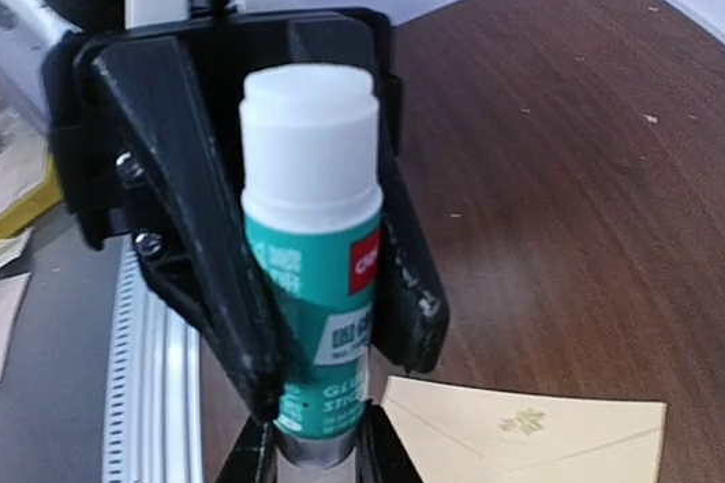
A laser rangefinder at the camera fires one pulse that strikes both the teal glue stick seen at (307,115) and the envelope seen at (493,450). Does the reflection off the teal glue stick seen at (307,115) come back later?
No.

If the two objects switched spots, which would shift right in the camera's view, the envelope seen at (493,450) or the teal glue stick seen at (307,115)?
The teal glue stick.

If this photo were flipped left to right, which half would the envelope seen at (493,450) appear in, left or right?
Left.

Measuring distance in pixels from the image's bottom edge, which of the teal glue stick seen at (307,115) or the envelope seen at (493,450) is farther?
The teal glue stick.

